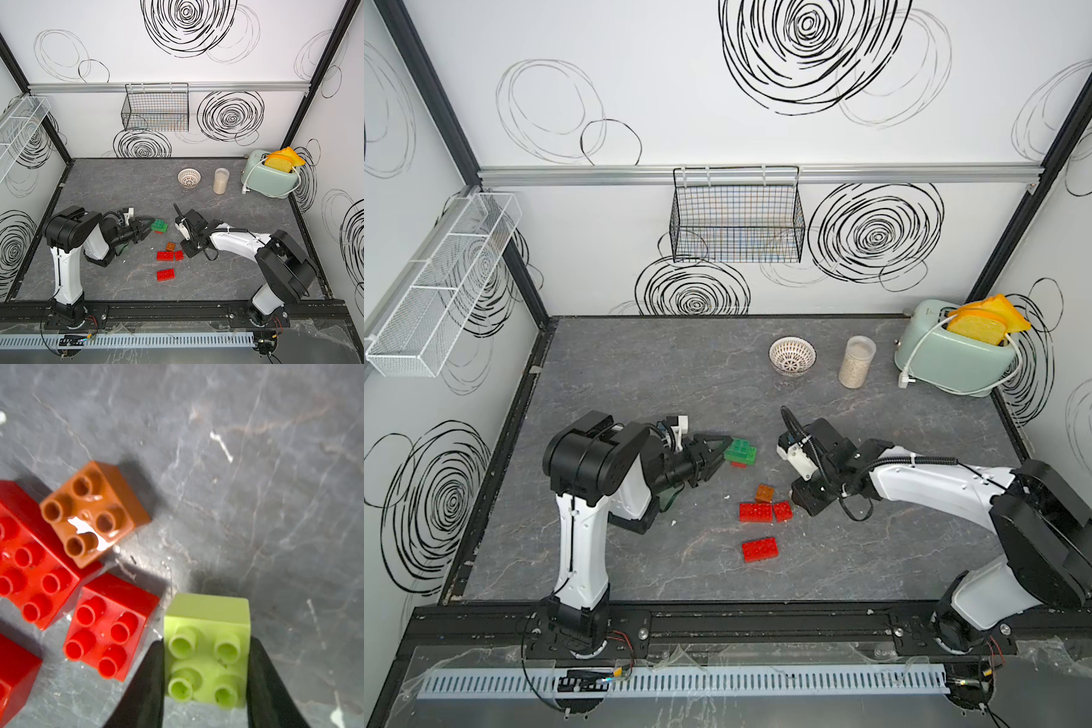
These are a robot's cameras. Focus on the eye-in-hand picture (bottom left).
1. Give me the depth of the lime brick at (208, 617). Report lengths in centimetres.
8 centimetres
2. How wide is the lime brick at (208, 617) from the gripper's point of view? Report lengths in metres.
0.03 metres
